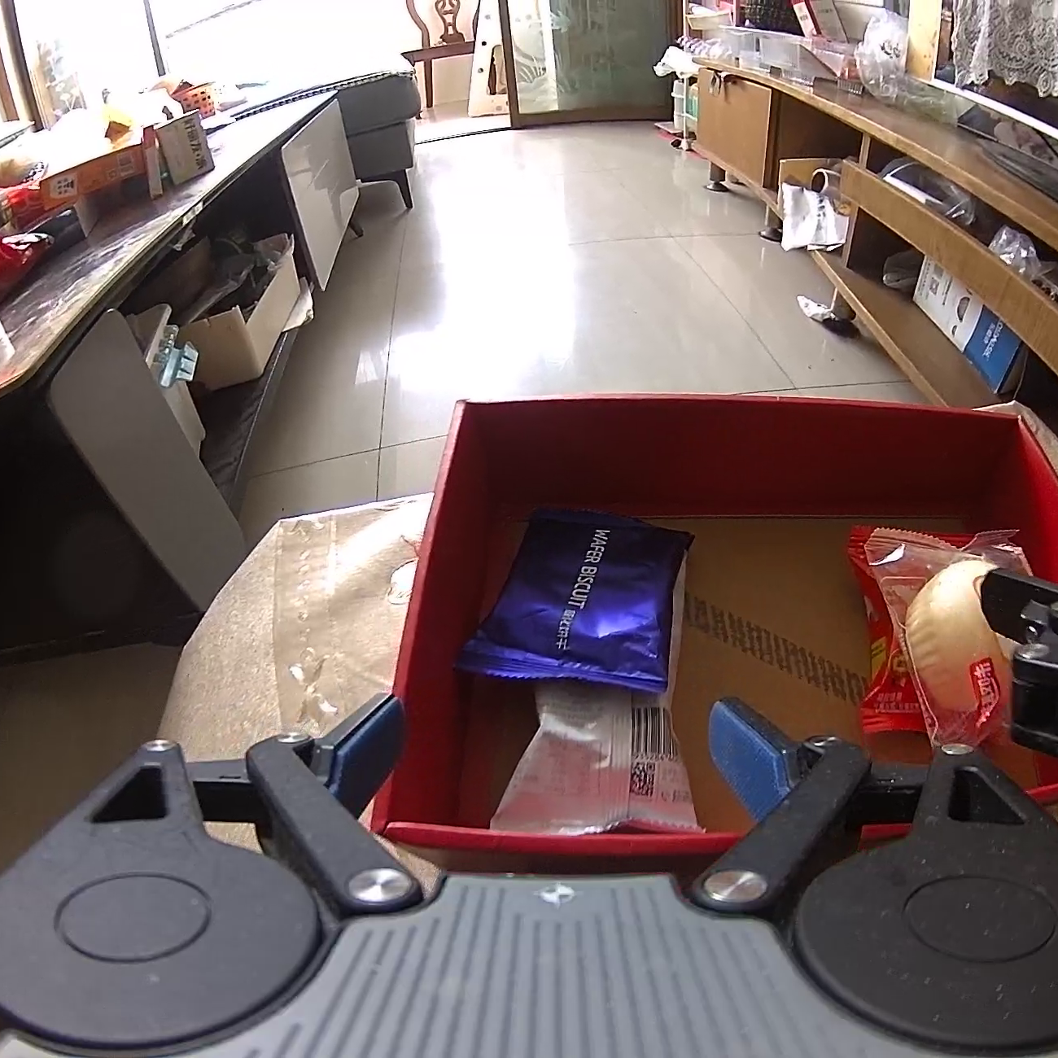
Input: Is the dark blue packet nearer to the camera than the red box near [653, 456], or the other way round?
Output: The dark blue packet.
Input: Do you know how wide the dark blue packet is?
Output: 69 millimeters.
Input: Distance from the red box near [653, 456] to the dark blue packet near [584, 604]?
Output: 80 millimeters.
